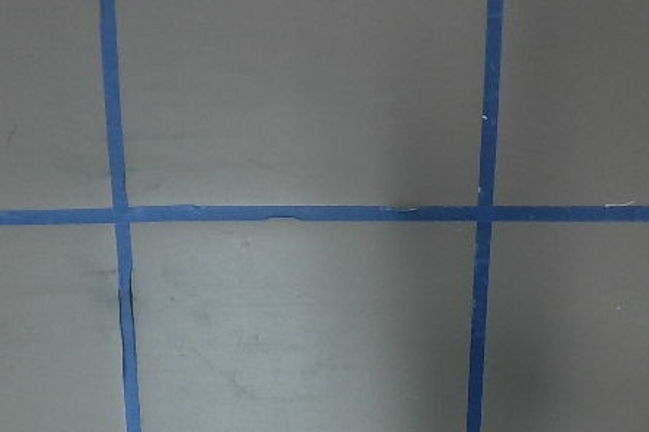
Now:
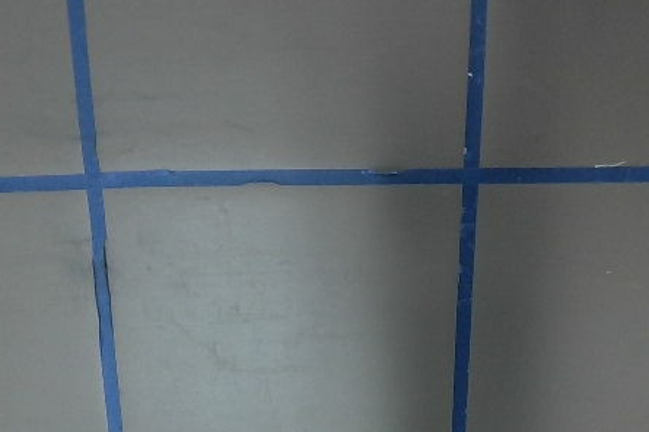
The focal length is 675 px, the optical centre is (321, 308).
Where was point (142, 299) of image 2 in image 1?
[165, 329]
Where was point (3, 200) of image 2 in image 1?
[34, 232]
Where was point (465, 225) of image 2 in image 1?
[480, 261]
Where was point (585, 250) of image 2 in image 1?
[596, 286]
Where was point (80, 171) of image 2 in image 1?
[109, 205]
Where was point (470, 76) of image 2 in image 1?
[484, 119]
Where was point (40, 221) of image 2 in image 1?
[69, 252]
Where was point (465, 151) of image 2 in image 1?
[480, 189]
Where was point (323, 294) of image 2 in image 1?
[340, 325]
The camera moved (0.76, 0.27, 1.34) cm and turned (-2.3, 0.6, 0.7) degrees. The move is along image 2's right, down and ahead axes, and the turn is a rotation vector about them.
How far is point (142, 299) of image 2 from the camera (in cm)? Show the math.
In image 1: (165, 329)
Lens distortion: small
Without the rotation = (165, 329) rotated by (2.3, -0.6, -0.7) degrees = (158, 304)
Disparity in x = 158 - 142 = 16 px
Pixels from centre = 158 - 321 = -163 px
Depth = (focal length * move right - pixels from centre * move ahead) / disparity = (675 * 0.76 - (-163) * 1.34) / 16 = (513 - (-218.42)) / 16 = 731.42 / 16 = 45.7 cm
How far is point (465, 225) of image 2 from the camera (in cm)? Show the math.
In image 1: (480, 261)
Lens distortion: small
Without the rotation = (480, 261) rotated by (2.3, -0.6, -0.7) degrees = (472, 232)
Disparity in x = 472 - 465 = 7 px, too small to triangulate
Depth by eye: about 43.4 cm
